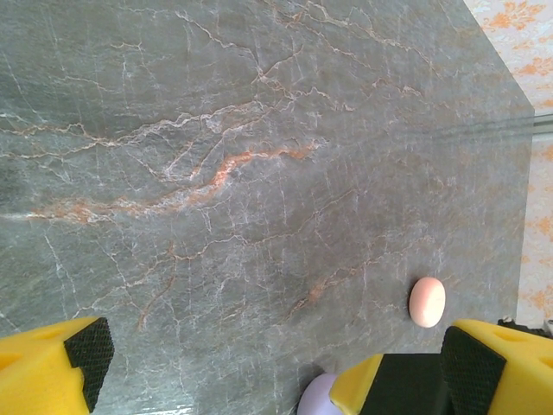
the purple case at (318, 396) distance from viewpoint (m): 0.227
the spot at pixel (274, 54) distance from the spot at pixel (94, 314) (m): 0.175
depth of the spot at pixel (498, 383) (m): 0.072
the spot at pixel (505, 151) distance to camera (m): 0.525
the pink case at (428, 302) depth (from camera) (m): 0.325
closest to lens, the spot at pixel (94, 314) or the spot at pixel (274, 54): spot at pixel (94, 314)
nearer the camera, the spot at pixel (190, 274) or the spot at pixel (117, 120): spot at pixel (117, 120)
